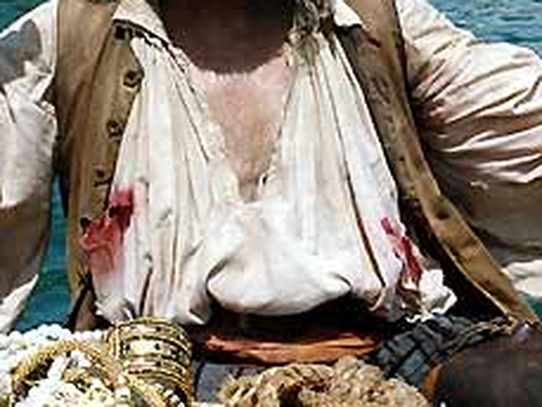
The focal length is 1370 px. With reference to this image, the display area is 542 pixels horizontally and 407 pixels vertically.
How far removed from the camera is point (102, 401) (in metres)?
2.20

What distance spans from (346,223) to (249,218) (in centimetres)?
20

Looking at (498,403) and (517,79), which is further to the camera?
(517,79)

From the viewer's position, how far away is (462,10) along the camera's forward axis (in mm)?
26991

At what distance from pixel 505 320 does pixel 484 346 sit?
0.38 ft

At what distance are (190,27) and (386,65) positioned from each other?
1.46 ft

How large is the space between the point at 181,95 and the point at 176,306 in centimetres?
45

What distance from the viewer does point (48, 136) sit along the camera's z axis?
9.40 ft

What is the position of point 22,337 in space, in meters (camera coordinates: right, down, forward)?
(-0.41, 0.22, 2.27)

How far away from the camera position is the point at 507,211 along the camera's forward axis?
3101 millimetres

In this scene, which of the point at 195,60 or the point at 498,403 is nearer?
the point at 498,403

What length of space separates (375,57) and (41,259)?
0.84 metres

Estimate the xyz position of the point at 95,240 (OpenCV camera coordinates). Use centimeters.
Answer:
(-35, 7, 277)

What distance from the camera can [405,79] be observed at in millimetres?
2961

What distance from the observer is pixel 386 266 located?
2.71 metres

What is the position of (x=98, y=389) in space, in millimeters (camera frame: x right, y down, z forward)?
(-274, 294, 2212)

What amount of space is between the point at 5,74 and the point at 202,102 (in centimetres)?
40

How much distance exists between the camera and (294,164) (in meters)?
2.75

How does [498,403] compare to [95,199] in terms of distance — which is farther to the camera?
[95,199]

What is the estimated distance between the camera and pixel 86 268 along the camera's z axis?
2808 millimetres

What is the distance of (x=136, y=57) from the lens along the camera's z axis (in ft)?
9.28
